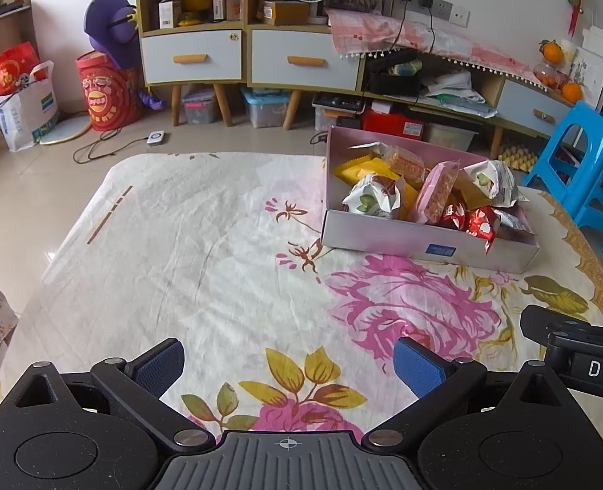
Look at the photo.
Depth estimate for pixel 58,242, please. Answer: 76.6 centimeters
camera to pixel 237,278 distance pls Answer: 30.9 centimeters
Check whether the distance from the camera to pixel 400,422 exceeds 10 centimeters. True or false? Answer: false
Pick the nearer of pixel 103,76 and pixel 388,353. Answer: pixel 388,353
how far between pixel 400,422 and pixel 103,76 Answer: 144.8 centimeters
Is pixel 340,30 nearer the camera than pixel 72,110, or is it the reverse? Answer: pixel 340,30
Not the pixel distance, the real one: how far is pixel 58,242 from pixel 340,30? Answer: 108.6 centimeters
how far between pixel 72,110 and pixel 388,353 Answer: 180.0 centimeters
